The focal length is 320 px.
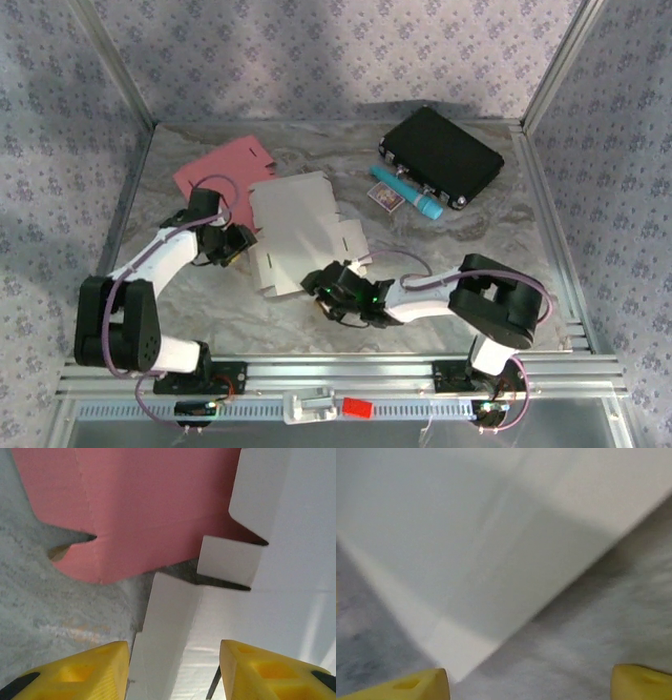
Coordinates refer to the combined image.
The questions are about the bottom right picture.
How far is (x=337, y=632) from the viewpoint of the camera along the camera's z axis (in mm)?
564

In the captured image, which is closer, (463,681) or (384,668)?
(463,681)

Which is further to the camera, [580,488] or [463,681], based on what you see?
[463,681]

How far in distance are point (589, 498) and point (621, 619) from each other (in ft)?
0.114

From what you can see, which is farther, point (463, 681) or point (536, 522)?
point (463, 681)

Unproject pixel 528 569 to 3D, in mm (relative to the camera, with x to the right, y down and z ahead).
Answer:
(8, -2, 106)

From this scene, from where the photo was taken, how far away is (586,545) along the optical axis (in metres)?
0.082

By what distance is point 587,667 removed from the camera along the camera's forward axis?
0.106 m

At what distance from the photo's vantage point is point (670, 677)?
0.257 ft

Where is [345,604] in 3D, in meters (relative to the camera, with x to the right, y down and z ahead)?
(-0.279, 0.054, 0.579)

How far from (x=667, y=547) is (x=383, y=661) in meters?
0.548

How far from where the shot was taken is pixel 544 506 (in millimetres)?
87

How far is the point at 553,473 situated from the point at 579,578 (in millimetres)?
31

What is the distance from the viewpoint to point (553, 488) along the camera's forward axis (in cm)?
8.2

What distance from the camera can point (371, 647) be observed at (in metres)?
0.580

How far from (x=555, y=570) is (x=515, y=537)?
0.059ft

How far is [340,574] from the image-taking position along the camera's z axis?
1.612 feet
